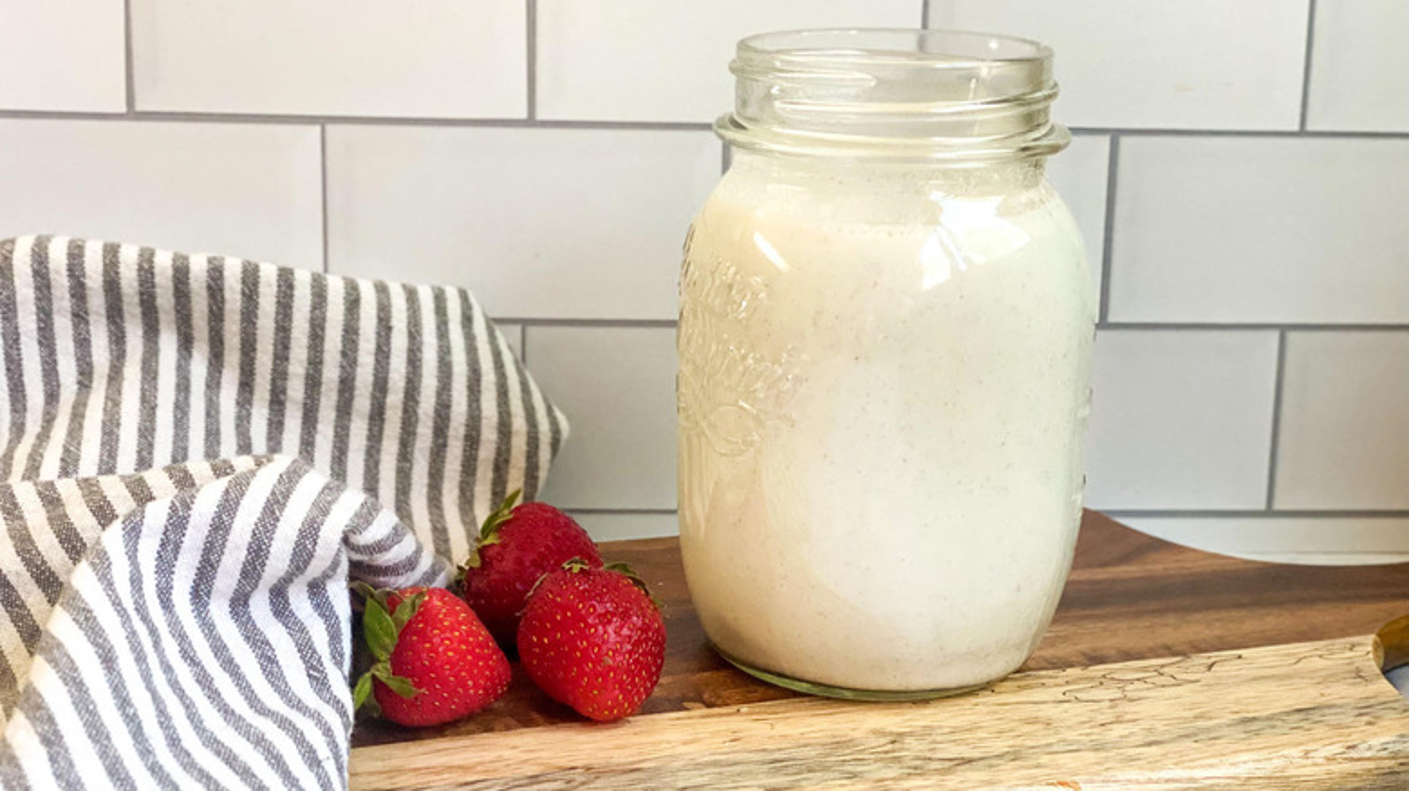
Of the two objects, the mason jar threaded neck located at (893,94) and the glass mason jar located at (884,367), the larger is the glass mason jar.
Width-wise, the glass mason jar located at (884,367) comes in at 8.7 centimeters.
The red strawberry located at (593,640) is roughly 3.2 centimeters across.
